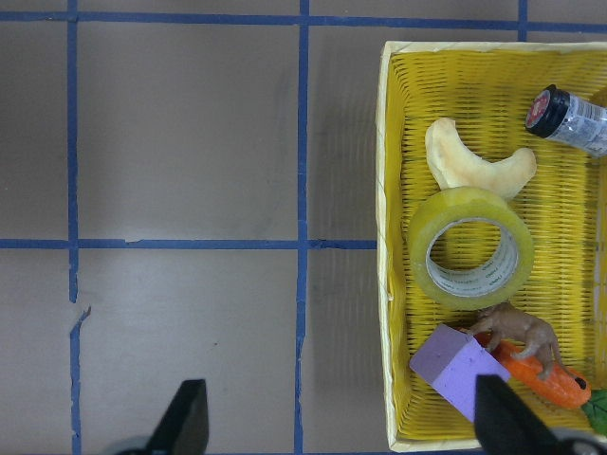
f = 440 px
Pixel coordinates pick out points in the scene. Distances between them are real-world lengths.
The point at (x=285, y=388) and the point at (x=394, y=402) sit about 131 mm from each other.
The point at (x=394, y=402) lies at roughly 411 mm from the camera.
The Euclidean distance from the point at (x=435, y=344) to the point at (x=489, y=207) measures 153 mm.
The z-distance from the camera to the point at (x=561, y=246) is 479 mm.
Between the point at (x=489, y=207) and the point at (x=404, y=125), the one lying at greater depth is the point at (x=404, y=125).
